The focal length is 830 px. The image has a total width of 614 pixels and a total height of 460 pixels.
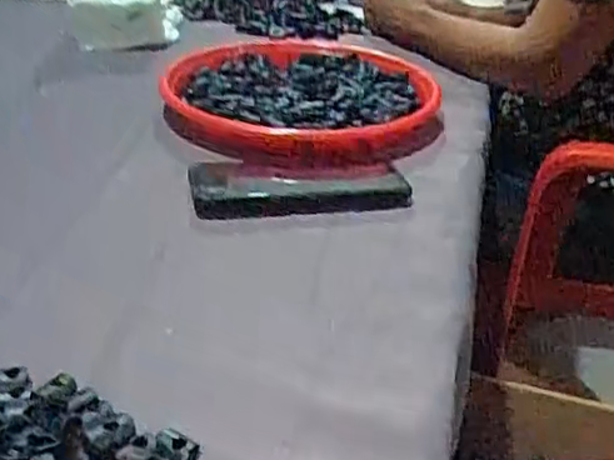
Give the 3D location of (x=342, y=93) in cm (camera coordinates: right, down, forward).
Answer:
(3.2, -12.4, 74.5)

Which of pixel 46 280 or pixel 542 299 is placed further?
pixel 542 299

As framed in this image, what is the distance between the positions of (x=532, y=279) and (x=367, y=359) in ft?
1.837

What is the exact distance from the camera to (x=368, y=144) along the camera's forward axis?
0.667 metres

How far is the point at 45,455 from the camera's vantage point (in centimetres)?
36.3

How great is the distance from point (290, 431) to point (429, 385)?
8.6 cm

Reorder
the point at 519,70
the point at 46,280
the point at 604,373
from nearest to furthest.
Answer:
the point at 46,280, the point at 519,70, the point at 604,373

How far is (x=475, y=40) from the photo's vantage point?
890 mm

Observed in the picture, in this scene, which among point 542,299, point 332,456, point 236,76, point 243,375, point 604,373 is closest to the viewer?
point 332,456

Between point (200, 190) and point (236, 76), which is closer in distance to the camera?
point (200, 190)

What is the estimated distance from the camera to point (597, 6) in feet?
2.627

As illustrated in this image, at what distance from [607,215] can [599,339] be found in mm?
535

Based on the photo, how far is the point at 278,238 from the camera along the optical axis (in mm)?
562

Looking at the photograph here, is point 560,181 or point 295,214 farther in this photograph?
point 560,181

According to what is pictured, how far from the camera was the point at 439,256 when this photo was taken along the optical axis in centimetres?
55.1

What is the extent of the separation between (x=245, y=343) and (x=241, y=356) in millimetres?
15

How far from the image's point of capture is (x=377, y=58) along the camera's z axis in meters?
0.846

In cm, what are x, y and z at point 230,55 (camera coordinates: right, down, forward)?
(-7.3, -16.6, 79.0)

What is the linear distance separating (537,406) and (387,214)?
0.434m

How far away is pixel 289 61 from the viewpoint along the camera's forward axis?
2.639 ft

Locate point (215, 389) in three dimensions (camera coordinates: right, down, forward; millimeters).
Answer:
(-46, 81, 421)

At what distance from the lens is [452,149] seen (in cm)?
70.0

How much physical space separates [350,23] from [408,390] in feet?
2.134
